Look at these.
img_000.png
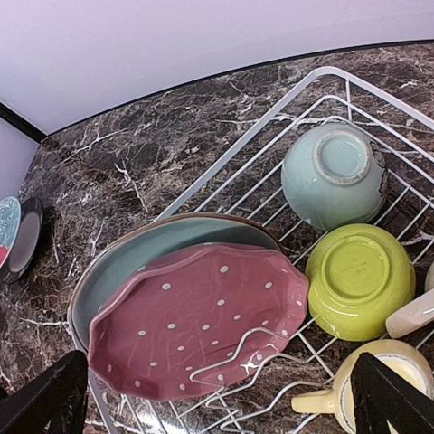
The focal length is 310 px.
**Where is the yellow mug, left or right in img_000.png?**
right

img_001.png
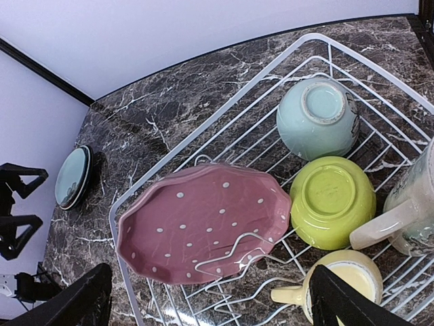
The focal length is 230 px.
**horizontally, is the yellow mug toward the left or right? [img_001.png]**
right

